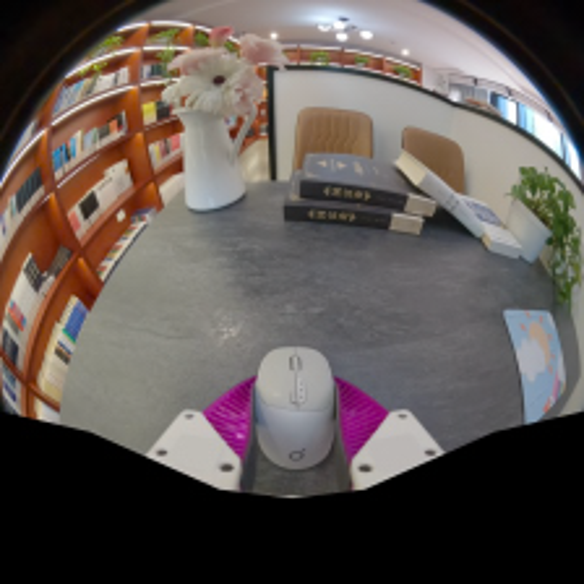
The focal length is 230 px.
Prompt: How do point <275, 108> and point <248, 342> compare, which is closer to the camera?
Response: point <248, 342>

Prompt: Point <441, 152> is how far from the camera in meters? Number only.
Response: 0.734

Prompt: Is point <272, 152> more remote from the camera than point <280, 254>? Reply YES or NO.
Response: YES.

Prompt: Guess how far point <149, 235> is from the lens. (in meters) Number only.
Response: 0.350

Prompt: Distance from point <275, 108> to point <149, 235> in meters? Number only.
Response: 1.140

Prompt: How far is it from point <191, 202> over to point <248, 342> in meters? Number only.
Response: 0.310

